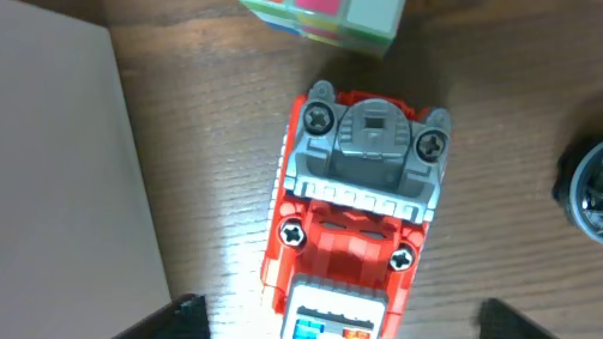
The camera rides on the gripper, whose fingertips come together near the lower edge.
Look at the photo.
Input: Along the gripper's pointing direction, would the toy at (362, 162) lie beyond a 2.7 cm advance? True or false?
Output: true
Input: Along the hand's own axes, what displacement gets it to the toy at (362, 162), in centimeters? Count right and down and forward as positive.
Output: 0.8, -2.2, 5.4
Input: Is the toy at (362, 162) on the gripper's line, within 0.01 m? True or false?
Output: false
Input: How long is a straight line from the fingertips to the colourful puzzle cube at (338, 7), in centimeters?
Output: 9.8
